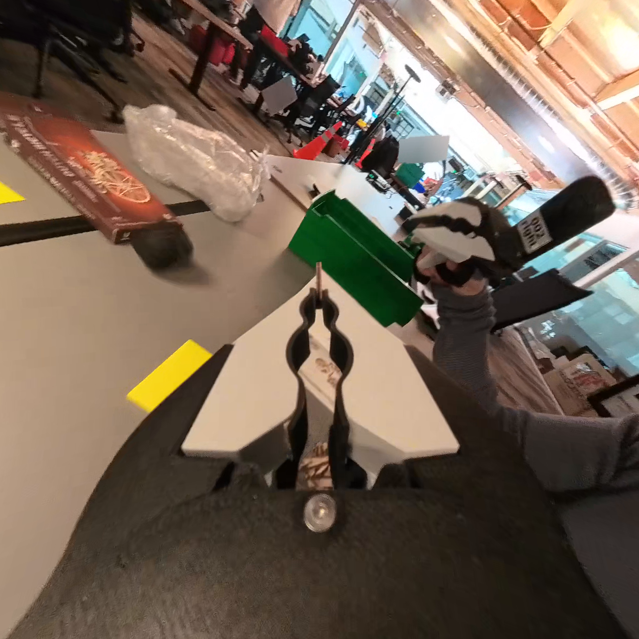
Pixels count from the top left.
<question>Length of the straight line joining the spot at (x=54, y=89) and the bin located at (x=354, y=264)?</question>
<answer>About 217 cm apart.</answer>
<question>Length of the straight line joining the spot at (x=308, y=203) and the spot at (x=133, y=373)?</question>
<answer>About 67 cm apart.</answer>
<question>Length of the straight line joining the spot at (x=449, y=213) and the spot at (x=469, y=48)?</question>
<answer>About 659 cm apart.</answer>
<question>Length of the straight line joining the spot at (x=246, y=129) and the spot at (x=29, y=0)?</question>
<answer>About 230 cm apart.</answer>
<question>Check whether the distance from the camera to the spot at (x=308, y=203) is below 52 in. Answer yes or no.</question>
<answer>Yes</answer>
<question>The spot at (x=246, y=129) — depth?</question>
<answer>About 331 cm from the camera.</answer>
